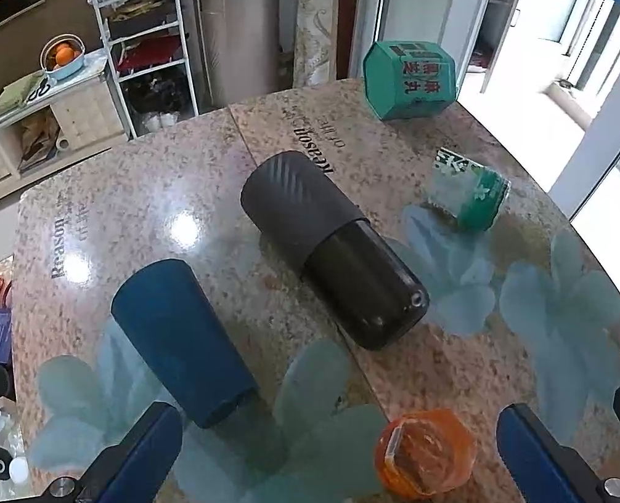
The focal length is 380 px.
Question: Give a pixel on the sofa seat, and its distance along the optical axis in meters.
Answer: Not in frame.

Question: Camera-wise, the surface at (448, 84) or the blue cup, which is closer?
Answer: The blue cup.

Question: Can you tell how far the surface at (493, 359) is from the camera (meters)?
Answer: 0.298 m.

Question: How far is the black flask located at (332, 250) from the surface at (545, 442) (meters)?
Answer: 0.216 m.

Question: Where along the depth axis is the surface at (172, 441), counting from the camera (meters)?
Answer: 0.100 m.

